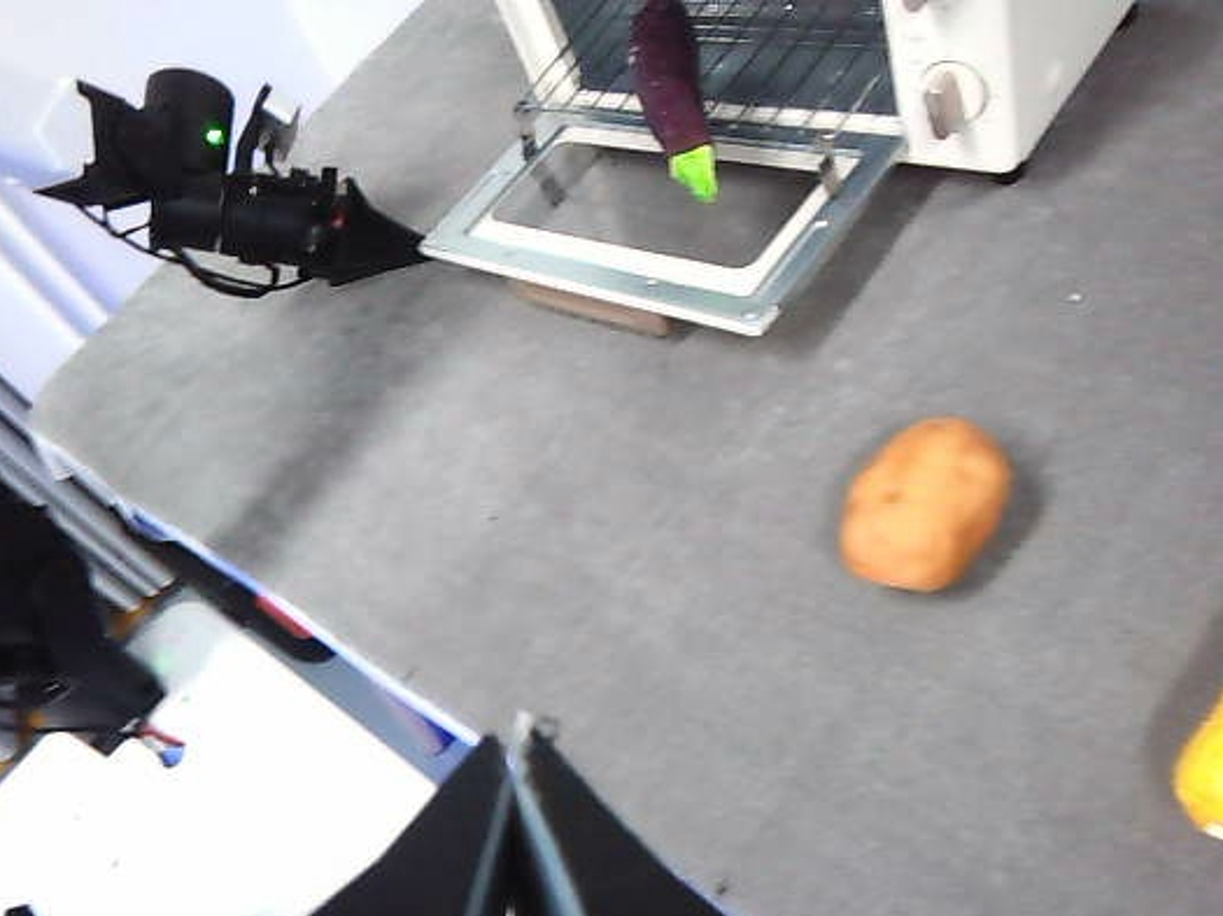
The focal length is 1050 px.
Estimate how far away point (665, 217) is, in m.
0.726
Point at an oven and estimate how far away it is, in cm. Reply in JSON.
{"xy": [918, 57], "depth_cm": 55.7}
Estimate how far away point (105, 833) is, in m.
0.609
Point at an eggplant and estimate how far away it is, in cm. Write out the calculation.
Position in the image: (667, 89)
Opposite edges: (641, 107), (703, 97)
Size in pixels = √((703 - 641)² + (107 - 97)²) = 63 px
Actual size ≈ 3.7 cm
Distance = focal length · actual size / size in pixels = 1050 · 3.7 / 63 = 61.7 cm
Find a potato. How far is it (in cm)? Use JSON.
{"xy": [923, 499], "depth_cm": 46.4}
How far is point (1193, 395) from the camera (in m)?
0.498
